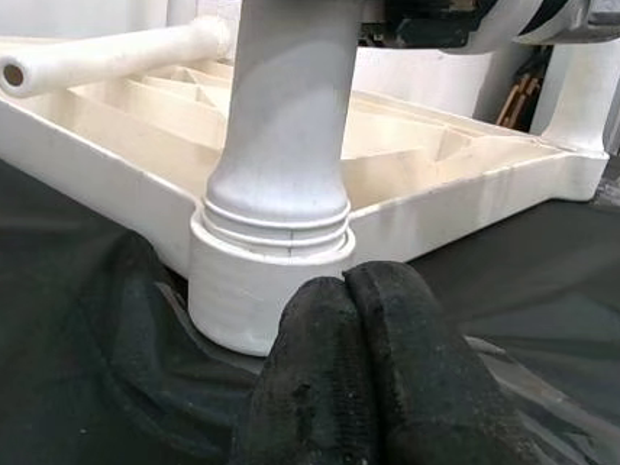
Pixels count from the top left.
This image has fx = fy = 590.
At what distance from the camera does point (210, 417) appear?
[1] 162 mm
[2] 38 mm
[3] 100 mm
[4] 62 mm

1

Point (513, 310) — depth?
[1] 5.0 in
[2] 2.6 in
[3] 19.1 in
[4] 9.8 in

4

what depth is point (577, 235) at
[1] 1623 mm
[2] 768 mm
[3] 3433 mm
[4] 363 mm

4

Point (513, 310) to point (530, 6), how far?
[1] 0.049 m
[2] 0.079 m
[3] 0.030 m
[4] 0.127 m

4

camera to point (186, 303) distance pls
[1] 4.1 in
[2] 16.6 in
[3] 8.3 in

3

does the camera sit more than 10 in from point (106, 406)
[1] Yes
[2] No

2

